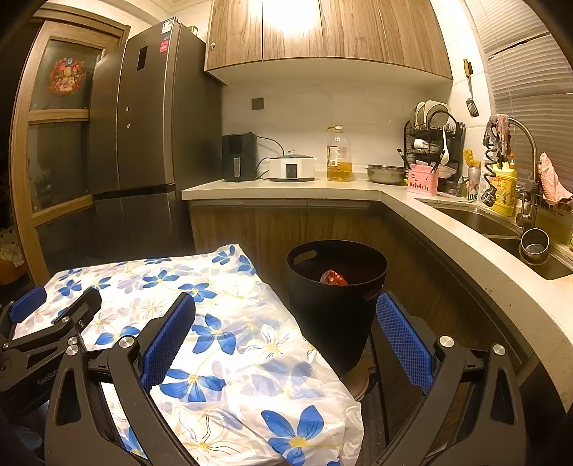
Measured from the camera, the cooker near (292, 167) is 119.0 cm away.
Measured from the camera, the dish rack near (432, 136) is 96.6 cm away.
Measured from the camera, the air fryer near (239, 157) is 127.7 cm away.
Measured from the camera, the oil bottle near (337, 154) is 122.5 cm away.
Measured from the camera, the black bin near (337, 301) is 38.3 cm away.
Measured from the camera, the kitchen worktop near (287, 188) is 99.0 cm away.
